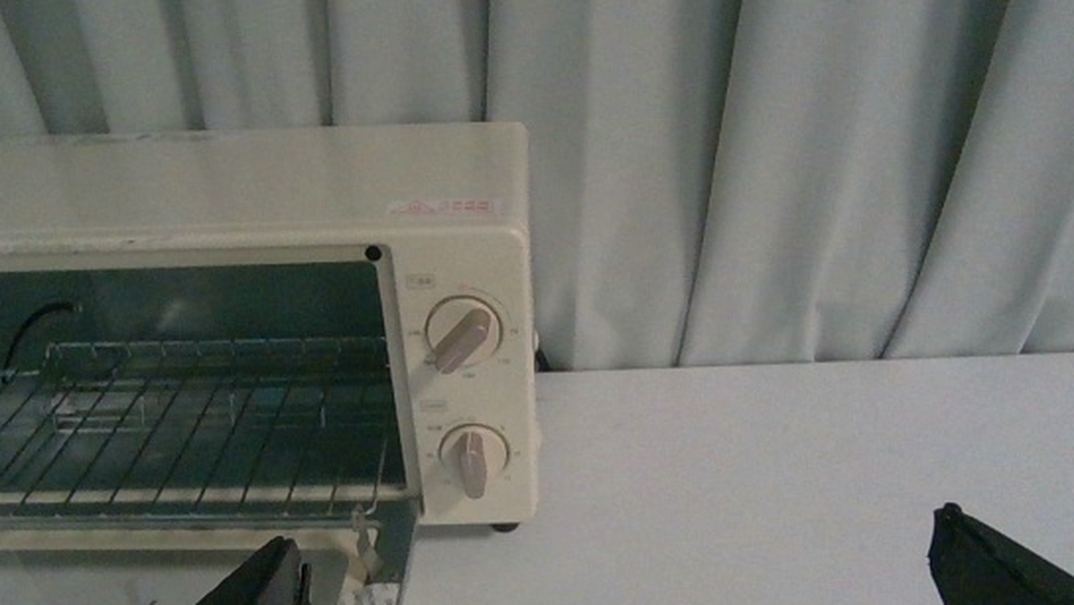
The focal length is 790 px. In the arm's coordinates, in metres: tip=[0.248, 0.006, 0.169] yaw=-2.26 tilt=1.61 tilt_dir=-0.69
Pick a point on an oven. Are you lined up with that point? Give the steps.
Oven: pixel (464, 280)
Where the gripper would land if lowered straight down: below the image
Offset right in the image ≈ -0.036 m
Offset up in the image ≈ 0.263 m
Image right, in the arm's axes = (cos(yaw), sin(yaw)) = (cos(-2.26), sin(-2.26)) = (-0.636, -0.772)
Image up, in the arm's axes = (-sin(yaw), cos(yaw)) = (0.772, -0.636)
Move = offset right × image right + offset up × image up = -0.036 × (-0.636, -0.772) + 0.263 × (0.772, -0.636) = (0.226, -0.139) m
New position = tip + move = (0.248, 0.006) + (0.226, -0.139) = (0.474, -0.133) m
Distance to move = √(0.226² + (-0.139)²) = 0.265 m
Lined up (within 0.02 m)? 0.265 ≥ 0.02, so no
